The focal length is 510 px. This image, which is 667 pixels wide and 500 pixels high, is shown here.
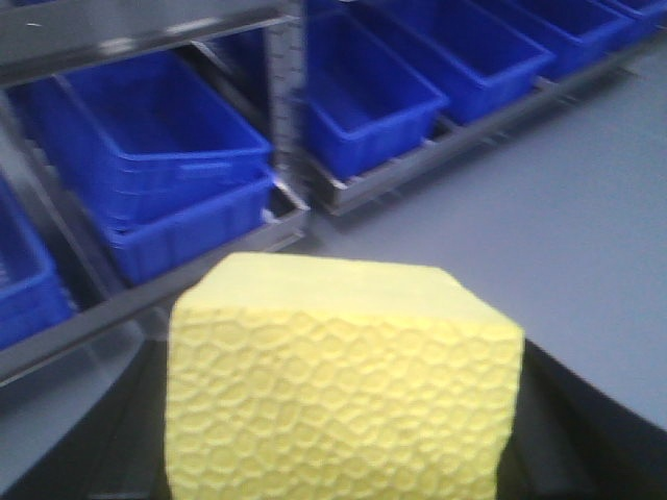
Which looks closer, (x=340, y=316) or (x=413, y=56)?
(x=340, y=316)

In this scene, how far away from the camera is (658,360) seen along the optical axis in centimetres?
120.4

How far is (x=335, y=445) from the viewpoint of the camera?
0.277ft

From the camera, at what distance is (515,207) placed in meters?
1.625

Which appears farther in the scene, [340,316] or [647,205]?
[647,205]

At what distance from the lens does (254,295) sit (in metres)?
0.087

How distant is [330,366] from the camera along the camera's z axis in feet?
0.272

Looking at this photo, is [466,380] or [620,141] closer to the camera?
[466,380]

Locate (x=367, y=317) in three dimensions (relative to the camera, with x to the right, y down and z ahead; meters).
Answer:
(0.006, 0.014, 0.083)

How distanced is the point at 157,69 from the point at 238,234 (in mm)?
475

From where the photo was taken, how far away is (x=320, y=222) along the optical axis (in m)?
1.546

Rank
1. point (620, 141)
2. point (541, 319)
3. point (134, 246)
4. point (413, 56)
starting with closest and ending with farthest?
1. point (134, 246)
2. point (541, 319)
3. point (413, 56)
4. point (620, 141)

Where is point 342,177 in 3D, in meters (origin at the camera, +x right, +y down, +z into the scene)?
(0.028, -0.146, 1.378)

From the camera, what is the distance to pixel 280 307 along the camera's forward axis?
8.1 cm

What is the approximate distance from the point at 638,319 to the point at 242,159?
1044 millimetres

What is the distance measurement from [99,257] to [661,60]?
2725 millimetres

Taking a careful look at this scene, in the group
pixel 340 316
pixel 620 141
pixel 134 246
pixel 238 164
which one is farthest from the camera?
pixel 620 141

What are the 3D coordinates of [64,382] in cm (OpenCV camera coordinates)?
(-55.9, 31.6, 108.6)

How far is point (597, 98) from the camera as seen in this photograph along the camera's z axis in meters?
2.222

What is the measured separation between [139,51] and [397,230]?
0.946m

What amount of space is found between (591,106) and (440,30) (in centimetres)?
76.1

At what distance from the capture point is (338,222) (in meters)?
1.552
